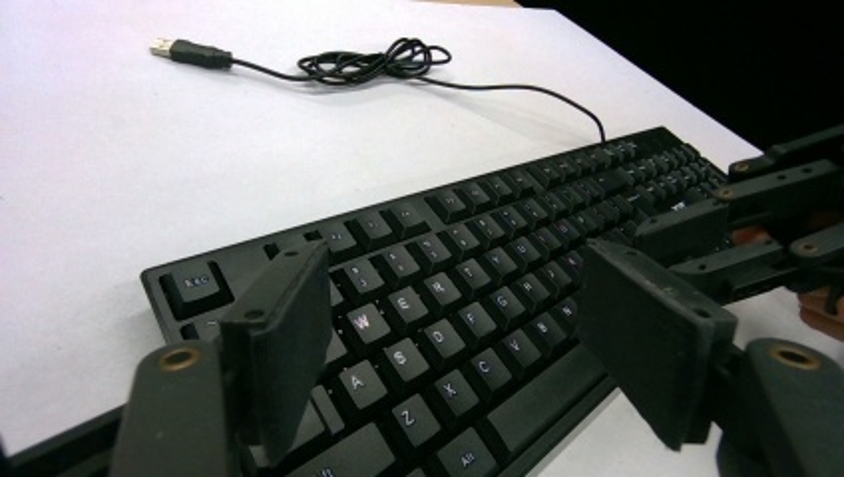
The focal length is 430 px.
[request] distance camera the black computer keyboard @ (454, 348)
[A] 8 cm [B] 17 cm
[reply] [B]
